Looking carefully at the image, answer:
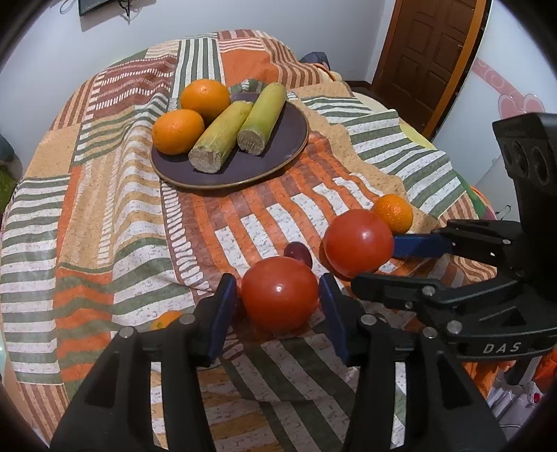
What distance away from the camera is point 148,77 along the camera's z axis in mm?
290

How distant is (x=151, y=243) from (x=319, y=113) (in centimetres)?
26.6

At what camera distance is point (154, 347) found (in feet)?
0.203

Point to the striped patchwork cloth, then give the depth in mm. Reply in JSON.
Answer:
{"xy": [122, 226], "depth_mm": 156}

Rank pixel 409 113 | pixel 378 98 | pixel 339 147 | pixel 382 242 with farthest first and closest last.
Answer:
1. pixel 378 98
2. pixel 409 113
3. pixel 339 147
4. pixel 382 242

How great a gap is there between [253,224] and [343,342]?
4.81 inches

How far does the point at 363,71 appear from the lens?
1.639 meters

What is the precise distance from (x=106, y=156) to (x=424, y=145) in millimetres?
506

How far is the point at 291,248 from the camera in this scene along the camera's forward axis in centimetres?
15.0

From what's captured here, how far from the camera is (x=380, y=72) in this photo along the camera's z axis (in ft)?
5.055

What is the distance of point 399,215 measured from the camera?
151 millimetres

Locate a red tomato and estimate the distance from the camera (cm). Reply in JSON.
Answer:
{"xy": [280, 294], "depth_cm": 10.5}

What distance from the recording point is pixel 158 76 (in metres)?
0.314

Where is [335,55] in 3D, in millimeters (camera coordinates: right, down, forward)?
(479, -1438, 1352)

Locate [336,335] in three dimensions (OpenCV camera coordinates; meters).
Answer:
(0.024, 0.046, 0.078)

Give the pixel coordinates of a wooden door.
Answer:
(425, 52)

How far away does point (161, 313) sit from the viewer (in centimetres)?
12.9

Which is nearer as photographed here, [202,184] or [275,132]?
[202,184]

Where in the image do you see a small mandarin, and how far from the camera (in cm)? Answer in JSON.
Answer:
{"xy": [393, 212], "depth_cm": 15.3}

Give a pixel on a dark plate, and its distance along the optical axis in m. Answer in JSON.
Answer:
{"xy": [279, 153], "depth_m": 0.221}

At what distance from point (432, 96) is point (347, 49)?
2.757 ft

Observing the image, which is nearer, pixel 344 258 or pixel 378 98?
pixel 344 258

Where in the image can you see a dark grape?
[298,253]
